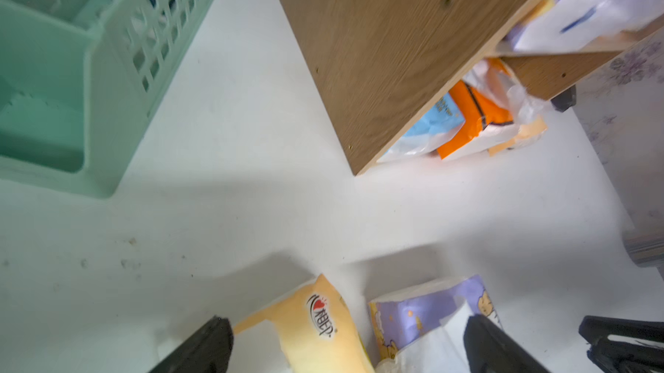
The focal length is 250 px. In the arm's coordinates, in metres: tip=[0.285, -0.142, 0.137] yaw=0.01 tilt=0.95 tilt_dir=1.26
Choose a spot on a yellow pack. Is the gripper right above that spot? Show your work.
Yellow pack: at (329, 351)
Where the gripper would land: (300, 317)
Offset right in the picture ≈ 0.021 m
Offset up in the picture ≈ -0.019 m
Picture right, in the arm's axes = (cos(yaw), sin(yaw)) = (cos(0.01), sin(0.01)) = (1.000, 0.010)
Picture up, in the arm's axes = (-sin(yaw), cos(yaw)) = (-0.010, 1.000)
Move = offset right · picture right + offset up · picture up = 0.021 · (1.000, 0.010) + (-0.019) · (-0.010, 1.000) = (0.021, -0.019) m
New position = tip + move = (0.285, -0.142) + (0.021, -0.019) = (0.306, -0.161) m
Distance to move = √(0.021² + (-0.019)²) = 0.028 m
Lined up (within 0.02 m)? 0.028 ≥ 0.02, so no
